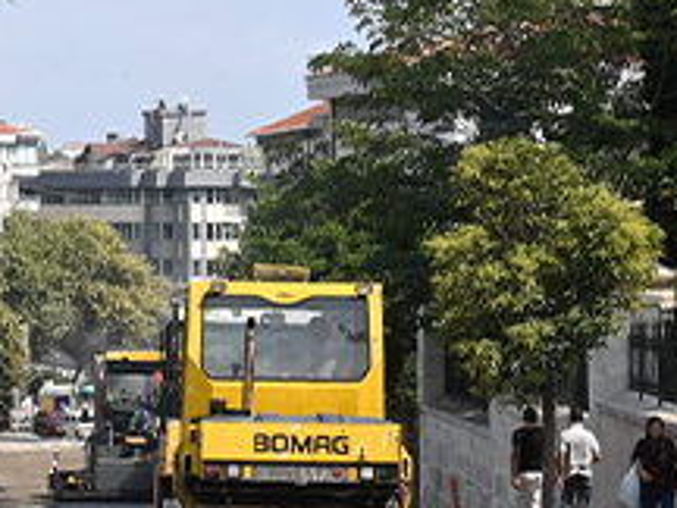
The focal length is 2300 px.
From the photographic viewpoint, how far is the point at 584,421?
38360 millimetres

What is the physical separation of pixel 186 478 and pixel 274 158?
29.4 m

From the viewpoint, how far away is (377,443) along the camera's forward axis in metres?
20.2

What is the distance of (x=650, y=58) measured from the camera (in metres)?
42.2

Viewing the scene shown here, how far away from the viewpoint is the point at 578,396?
38525 millimetres

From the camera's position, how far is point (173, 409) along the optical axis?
26.2 m

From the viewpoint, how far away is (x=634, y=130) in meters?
40.7

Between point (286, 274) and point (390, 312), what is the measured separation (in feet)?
49.5

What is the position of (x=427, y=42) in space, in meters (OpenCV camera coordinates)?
(1.57, -3.77, 41.53)

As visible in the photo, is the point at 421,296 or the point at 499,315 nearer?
the point at 499,315

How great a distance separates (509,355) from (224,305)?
8890 mm

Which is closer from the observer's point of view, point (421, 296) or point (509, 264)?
point (509, 264)

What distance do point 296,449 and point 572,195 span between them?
12665 millimetres

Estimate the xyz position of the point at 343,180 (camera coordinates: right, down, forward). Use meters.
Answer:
(0.07, -1.32, 41.73)

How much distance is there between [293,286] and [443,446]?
94.6 feet

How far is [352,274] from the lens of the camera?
48457mm

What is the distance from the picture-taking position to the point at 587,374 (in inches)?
1492

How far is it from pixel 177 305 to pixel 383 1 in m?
16.5

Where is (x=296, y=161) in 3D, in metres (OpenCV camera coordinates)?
(-0.89, -1.90, 47.69)

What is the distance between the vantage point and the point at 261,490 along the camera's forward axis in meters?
20.4
